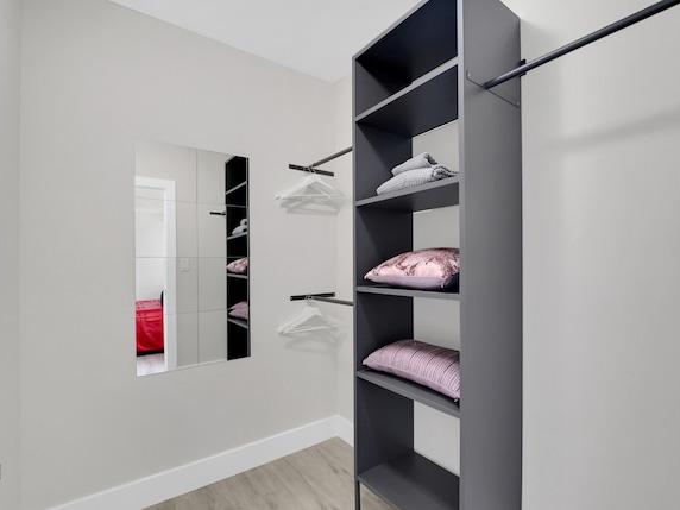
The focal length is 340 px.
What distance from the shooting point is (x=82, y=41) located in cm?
169

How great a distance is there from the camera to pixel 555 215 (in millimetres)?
1234

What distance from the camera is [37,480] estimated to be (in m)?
1.57

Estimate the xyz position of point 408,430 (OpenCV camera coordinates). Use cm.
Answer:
(36, 92, 179)

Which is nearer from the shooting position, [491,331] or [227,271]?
[491,331]

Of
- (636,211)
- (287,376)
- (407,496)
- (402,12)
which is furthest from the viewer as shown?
(287,376)

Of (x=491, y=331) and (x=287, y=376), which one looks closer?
(x=491, y=331)

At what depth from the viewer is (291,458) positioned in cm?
221

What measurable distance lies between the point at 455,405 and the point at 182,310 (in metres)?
1.50

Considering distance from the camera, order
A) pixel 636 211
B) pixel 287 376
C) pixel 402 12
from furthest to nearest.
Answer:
1. pixel 287 376
2. pixel 402 12
3. pixel 636 211

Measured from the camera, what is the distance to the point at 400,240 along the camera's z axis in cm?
175

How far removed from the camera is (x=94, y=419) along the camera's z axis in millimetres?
1695

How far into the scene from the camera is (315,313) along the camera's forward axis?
235 centimetres

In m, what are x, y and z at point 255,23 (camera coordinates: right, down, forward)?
(-0.46, -1.27, 1.90)

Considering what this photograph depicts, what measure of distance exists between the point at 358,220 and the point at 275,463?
1644 mm

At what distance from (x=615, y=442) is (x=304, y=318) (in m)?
1.67

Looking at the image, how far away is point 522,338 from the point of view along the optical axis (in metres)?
1.32

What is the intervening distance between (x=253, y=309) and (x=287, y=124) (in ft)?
4.08

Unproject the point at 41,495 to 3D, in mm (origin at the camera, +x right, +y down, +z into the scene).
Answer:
(-1340, 1079, 1579)

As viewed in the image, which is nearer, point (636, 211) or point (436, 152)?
point (636, 211)

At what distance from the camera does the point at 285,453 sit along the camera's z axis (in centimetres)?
224

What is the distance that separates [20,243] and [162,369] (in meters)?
0.87

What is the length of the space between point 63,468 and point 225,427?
736mm
